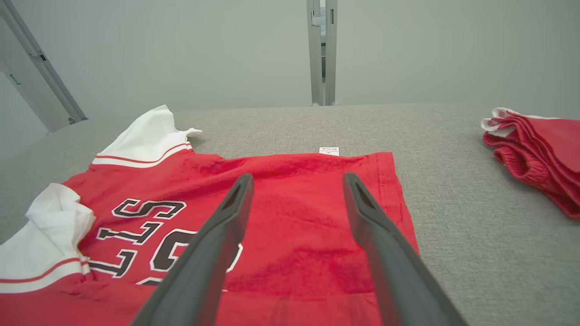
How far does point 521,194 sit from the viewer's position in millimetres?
216

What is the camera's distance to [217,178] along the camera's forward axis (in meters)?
0.250

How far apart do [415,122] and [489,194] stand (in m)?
0.156

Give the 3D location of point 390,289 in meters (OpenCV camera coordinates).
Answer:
(0.028, 0.036, 0.061)

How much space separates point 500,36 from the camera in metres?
0.558

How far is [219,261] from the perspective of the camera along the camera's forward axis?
7.1 centimetres

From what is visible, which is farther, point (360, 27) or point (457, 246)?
point (360, 27)

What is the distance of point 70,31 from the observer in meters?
0.707

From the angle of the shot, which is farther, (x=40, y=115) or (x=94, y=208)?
(x=40, y=115)

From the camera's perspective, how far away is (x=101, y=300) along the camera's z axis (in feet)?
0.559

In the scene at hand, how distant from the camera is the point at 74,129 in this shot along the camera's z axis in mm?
489

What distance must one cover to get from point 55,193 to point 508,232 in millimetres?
473

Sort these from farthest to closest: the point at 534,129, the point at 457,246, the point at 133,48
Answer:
the point at 133,48, the point at 534,129, the point at 457,246

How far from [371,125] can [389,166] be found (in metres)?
0.123

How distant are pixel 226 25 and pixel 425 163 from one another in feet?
2.152

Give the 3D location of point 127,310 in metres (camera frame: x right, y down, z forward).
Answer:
(-0.124, 0.116, 0.165)

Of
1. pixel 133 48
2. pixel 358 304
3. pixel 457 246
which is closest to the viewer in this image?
pixel 358 304

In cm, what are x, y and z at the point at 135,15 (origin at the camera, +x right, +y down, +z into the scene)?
(-46.7, -44.4, 65.9)

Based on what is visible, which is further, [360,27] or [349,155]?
[360,27]

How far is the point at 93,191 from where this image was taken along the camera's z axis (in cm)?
27.4

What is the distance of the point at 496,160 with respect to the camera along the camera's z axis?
10.12 inches

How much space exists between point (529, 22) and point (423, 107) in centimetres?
46.3

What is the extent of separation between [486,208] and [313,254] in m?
0.176
